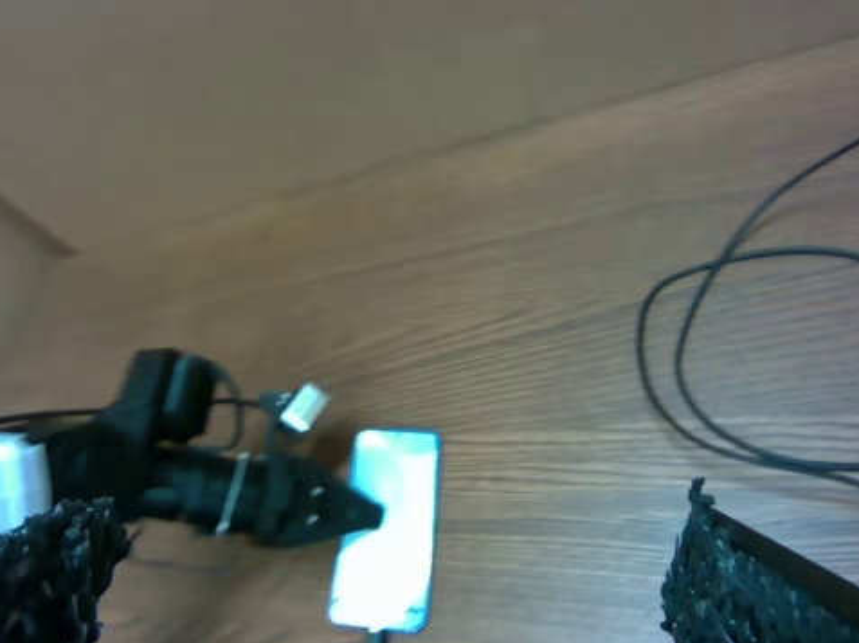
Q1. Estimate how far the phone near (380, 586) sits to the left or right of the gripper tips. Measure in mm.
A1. left by 16mm

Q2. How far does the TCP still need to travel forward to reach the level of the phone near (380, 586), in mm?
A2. 267mm

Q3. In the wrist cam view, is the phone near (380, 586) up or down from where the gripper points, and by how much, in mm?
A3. down by 318mm

